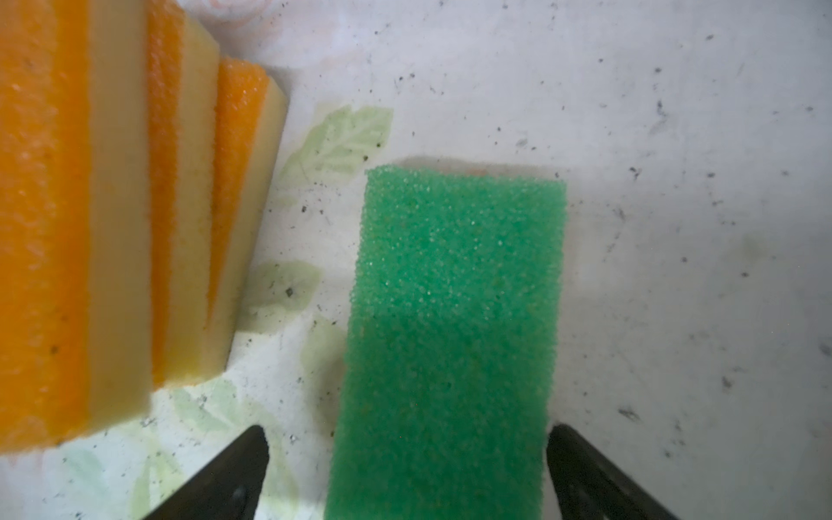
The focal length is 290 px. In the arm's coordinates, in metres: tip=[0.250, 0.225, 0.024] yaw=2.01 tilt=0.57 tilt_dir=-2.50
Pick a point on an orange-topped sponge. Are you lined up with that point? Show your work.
Orange-topped sponge: pixel (249, 96)
Spot straight below the gripper: (404, 441)
Offset right in the picture ≈ -0.060 m
Offset up in the picture ≈ 0.117 m
Picture right, in the arm's axes = (cos(yaw), sin(yaw)) = (cos(2.01), sin(2.01)) = (-0.425, 0.905)
Picture up, in the arm's axes = (-sin(yaw), cos(yaw)) = (-0.905, -0.425)
Move = offset right · picture right + offset up · picture up = -0.060 · (-0.425, 0.905) + 0.117 · (-0.905, -0.425) = (-0.080, -0.104) m
New position = tip + move = (0.250, 0.225) + (-0.080, -0.104) = (0.170, 0.121) m
Length of the move = √((-0.080)² + (-0.104)²) = 0.131 m
Lined up (within 0.02 m)? 0.131 ≥ 0.02, so no
